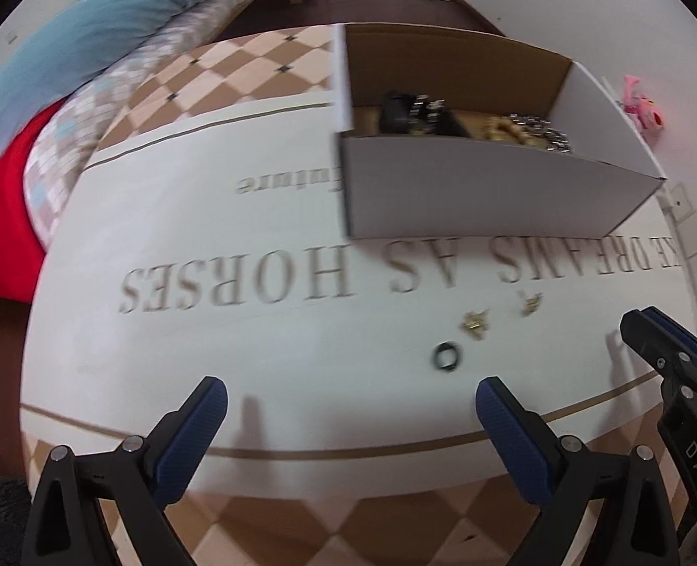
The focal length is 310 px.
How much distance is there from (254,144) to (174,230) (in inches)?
3.17

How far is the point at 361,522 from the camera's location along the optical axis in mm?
106

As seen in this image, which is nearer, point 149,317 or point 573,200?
point 573,200

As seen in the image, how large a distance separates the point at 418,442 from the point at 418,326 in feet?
0.178

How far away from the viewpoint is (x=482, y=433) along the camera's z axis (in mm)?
119

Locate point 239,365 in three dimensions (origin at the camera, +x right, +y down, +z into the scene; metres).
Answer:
(-0.052, 0.039, 0.136)

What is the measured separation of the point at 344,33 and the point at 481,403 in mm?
204

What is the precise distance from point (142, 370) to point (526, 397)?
0.660 feet

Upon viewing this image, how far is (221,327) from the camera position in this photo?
5.64 inches

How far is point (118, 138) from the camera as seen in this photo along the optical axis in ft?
0.709

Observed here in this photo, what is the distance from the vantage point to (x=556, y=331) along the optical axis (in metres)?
0.135

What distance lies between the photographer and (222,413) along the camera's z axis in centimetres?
10.6

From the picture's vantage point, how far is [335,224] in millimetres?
162

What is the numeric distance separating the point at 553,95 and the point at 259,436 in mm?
303

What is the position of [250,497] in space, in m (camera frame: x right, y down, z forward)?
(-0.046, 0.100, 0.111)

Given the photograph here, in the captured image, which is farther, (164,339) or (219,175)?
(219,175)

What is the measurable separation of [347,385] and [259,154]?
15.5 cm

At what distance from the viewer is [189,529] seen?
102mm

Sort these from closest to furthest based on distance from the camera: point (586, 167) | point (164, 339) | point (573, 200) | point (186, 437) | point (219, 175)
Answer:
point (186, 437) → point (586, 167) → point (573, 200) → point (164, 339) → point (219, 175)

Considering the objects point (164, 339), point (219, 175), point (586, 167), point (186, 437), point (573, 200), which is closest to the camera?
point (186, 437)

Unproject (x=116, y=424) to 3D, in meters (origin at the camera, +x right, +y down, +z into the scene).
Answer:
(-0.133, 0.080, 0.123)

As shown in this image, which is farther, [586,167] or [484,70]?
[484,70]

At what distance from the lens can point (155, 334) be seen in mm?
142
